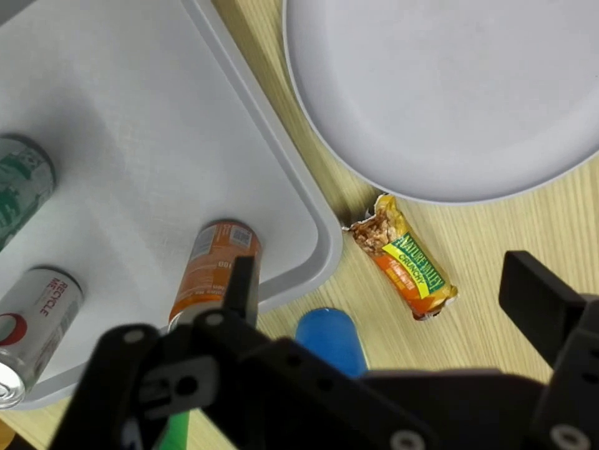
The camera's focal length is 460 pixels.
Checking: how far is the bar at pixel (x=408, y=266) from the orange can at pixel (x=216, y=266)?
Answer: 0.157 m
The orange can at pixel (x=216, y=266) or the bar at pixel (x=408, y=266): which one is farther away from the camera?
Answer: the bar
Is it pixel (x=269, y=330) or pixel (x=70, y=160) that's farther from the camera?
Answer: pixel (x=269, y=330)
